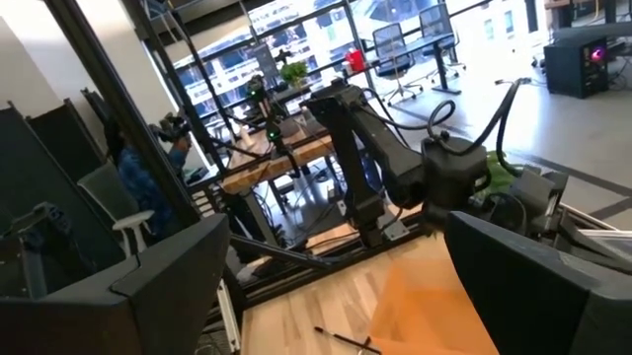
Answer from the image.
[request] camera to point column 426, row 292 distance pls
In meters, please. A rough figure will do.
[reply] 0.6
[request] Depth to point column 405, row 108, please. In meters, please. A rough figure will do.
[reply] 4.4
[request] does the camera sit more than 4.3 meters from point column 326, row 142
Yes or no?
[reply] no
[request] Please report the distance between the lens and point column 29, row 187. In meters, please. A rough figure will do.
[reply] 2.6
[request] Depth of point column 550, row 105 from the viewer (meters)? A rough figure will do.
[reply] 3.1
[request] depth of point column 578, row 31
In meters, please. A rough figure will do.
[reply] 3.1
